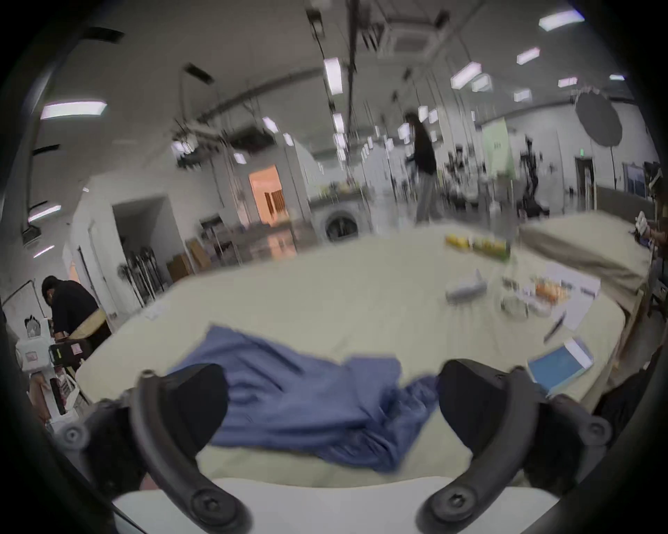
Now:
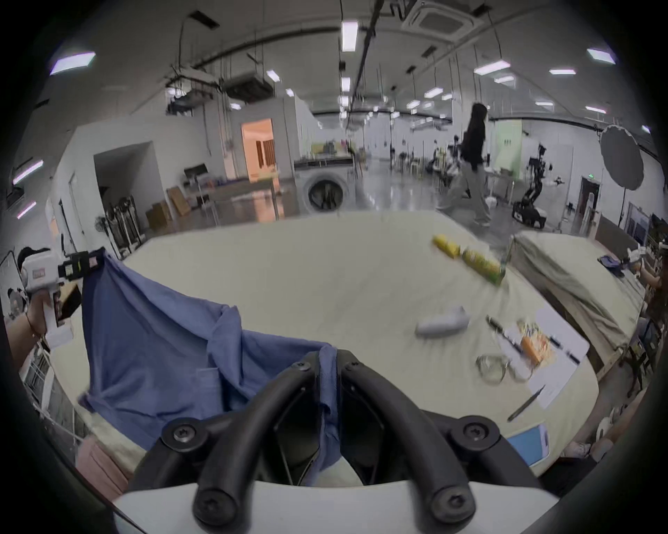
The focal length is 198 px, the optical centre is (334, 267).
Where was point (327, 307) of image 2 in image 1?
[369, 298]
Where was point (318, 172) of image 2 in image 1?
[331, 209]
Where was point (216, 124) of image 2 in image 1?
[226, 177]
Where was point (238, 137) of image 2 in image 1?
[247, 188]
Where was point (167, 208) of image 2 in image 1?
[188, 259]
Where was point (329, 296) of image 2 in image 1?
[369, 290]
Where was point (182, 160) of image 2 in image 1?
[197, 212]
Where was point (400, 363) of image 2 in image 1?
[440, 321]
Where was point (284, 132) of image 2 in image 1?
[290, 178]
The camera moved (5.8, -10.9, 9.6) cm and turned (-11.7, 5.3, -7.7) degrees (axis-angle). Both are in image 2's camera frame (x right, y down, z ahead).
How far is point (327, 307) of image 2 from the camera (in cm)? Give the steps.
Same point in image 1: (369, 298)
Lens distortion: small
With the camera's turn undone = (369, 298) rotated by (11.7, -5.3, 7.7) degrees = (348, 260)
Disparity in y = 260 - 307 = -47 px
Pixels from centre = 260 - 267 = -7 px
Depth = (focal length * move down - pixels from centre * move ahead) / disparity = (198 * (-10.9) - (-7) * 9.6) / (-47) = (-2158.2 - (-67.2)) / (-47) = -2091 / (-47) = 44.5 cm
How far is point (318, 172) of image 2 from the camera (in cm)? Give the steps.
Same point in image 1: (331, 209)
Lens distortion: too large to triangulate
Estimated depth ~ 176.1 cm
